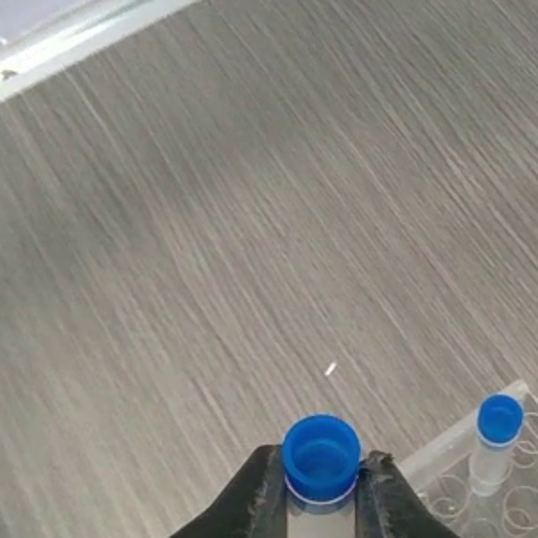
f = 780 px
The small blue-capped tube at (497, 422): which way does the blue cap at (318, 449) have to move to get there, right or left?
A. right
B. left
A. right
Is the blue cap at (318, 449) small enough across to fit between gripper fingers set to 3 centimeters?
A. Yes
B. No
A. Yes
Destination is the small blue-capped tube at (497, 422). Moving the blue cap at (318, 449) there: closer to the camera or farther from the camera?
A. farther
B. closer
A. farther
